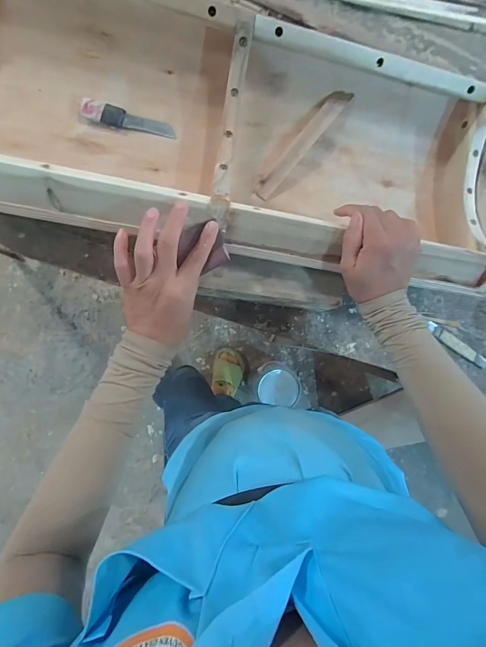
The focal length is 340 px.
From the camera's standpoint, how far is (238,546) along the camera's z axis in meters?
0.221

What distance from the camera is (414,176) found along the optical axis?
506 mm

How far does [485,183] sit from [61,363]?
129.4 centimetres

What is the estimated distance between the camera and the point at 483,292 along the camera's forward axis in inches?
16.86

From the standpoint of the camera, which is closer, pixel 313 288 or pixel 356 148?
pixel 313 288

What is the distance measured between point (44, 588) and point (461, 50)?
0.870 metres

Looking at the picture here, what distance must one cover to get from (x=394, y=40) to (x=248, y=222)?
16.58 inches

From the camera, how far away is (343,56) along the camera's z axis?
430 mm

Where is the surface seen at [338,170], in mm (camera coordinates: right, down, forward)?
(137, -220, 485)

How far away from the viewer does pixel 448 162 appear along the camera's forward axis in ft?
1.668

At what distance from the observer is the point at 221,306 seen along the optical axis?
1.539ft

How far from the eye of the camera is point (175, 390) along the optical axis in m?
0.758

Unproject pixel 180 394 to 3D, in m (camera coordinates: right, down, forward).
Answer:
(-0.138, 0.157, 0.746)

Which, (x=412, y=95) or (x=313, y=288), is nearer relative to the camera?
(x=313, y=288)

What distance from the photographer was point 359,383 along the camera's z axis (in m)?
1.354

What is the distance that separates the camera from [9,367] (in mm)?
1181

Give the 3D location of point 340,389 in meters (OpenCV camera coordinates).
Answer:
(0.392, 0.264, 1.360)

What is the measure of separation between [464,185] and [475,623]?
1.659ft

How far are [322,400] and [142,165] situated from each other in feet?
3.831

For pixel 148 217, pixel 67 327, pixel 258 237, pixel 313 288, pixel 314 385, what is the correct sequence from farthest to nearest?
pixel 314 385 → pixel 67 327 → pixel 313 288 → pixel 258 237 → pixel 148 217

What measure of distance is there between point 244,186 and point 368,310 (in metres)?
0.227

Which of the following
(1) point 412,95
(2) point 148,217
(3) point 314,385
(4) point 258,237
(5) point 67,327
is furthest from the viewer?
(3) point 314,385
